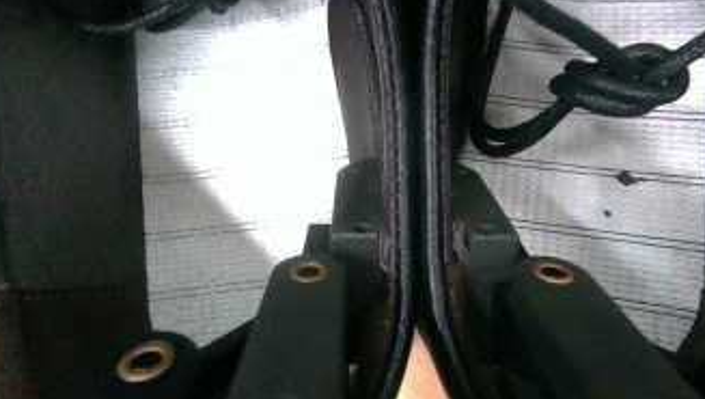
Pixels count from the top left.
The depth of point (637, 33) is 14 cm.
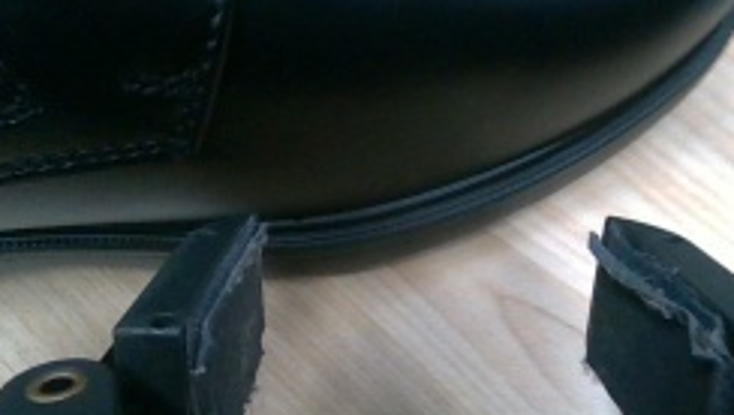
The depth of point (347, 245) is 11 cm.
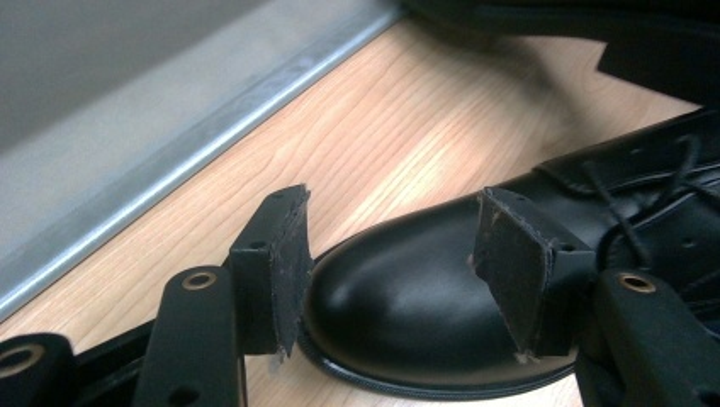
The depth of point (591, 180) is 14 cm.
